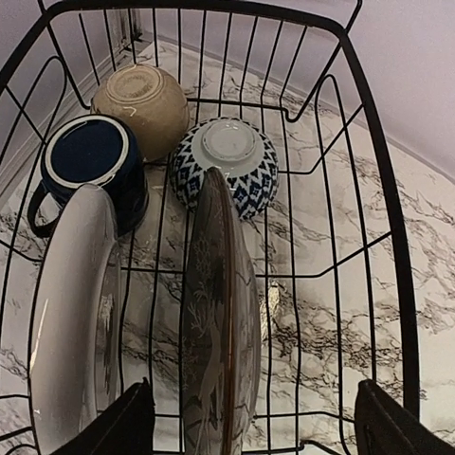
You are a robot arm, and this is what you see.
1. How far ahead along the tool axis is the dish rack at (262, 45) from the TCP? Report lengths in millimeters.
413 mm.
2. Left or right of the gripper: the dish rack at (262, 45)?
Right.
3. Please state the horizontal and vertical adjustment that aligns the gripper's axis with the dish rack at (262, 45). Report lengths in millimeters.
14 mm right, 164 mm up.
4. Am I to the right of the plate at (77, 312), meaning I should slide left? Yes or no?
Yes.
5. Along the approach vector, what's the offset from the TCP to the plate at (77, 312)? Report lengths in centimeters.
2.9 cm.
